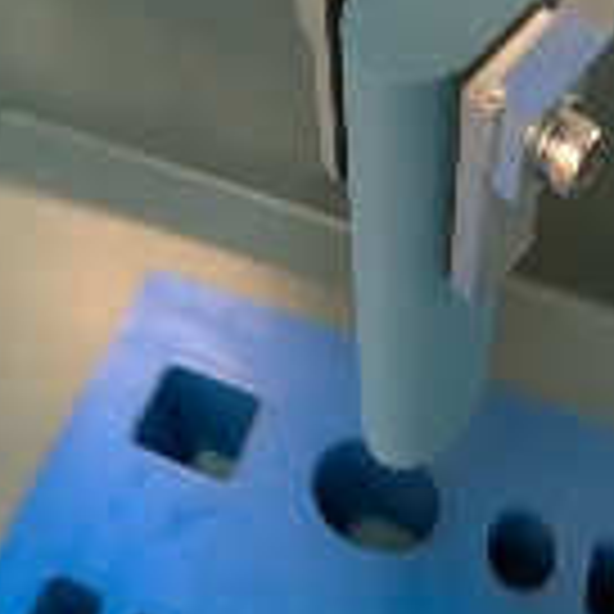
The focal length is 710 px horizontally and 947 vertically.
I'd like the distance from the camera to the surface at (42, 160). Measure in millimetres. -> I'd say 426 mm.
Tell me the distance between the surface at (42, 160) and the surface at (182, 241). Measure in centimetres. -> Just about 10.6 cm.
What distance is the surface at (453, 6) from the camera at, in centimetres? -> Maybe 12.1 cm.
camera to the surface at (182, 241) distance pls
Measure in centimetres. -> Close to 37.9 cm.
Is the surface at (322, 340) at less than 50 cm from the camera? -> yes
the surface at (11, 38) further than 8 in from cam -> yes
